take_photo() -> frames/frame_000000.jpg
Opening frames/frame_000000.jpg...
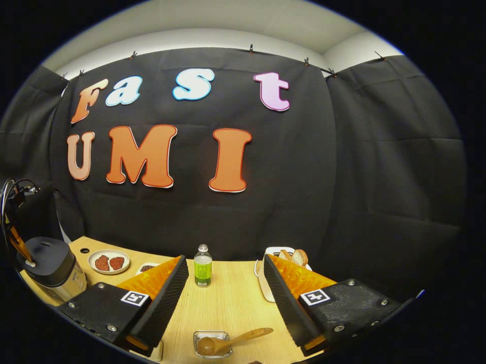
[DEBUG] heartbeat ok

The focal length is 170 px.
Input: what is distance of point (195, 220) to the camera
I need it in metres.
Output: 0.700 meters.
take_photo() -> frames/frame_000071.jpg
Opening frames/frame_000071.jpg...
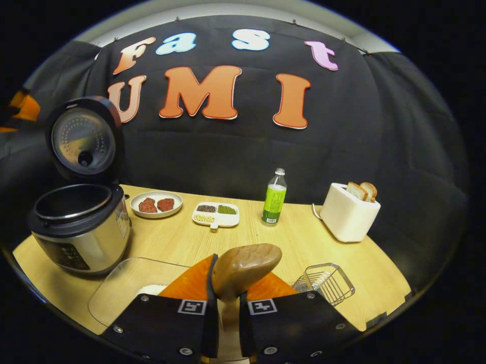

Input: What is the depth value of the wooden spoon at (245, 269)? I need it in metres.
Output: 0.073 meters.
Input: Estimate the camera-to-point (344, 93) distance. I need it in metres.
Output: 0.612 meters.
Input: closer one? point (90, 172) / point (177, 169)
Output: Point (90, 172).
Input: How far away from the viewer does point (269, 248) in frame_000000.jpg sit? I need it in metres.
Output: 0.567 meters.
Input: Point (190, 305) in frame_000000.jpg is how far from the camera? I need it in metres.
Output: 0.358 meters.
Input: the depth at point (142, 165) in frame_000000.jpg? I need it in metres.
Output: 0.633 meters.
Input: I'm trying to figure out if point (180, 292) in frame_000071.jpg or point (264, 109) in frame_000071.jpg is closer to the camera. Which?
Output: Point (180, 292) in frame_000071.jpg.
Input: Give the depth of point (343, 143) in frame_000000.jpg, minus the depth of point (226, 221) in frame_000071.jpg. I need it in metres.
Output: 0.242 meters.
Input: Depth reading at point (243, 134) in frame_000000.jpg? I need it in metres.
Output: 0.706 meters.
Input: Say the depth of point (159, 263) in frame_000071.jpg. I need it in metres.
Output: 0.289 meters.
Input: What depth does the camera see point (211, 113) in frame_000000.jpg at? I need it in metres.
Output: 0.674 meters.
